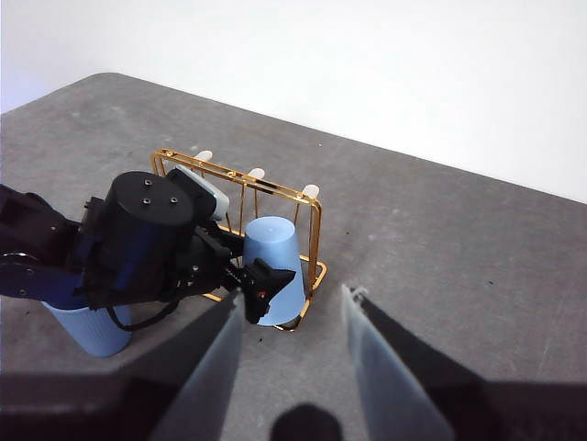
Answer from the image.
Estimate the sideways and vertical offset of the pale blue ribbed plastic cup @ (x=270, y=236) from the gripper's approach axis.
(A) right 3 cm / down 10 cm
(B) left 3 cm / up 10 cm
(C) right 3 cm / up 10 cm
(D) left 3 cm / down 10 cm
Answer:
D
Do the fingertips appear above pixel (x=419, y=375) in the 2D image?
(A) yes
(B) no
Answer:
A
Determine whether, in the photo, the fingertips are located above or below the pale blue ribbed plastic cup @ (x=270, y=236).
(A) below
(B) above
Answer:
A
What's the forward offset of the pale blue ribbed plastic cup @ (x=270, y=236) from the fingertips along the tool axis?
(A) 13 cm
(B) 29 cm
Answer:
B
